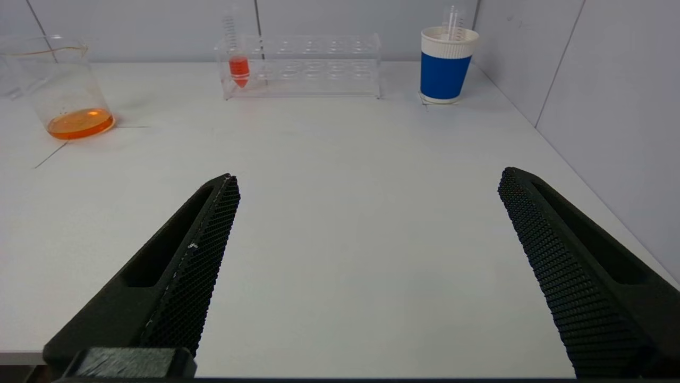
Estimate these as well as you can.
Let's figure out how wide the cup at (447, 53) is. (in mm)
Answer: About 62 millimetres, judging by the image.
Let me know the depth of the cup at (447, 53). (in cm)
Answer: The camera is 45.3 centimetres from the cup at (447, 53).
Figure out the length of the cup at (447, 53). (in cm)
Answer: Somewhere around 8.7 centimetres.
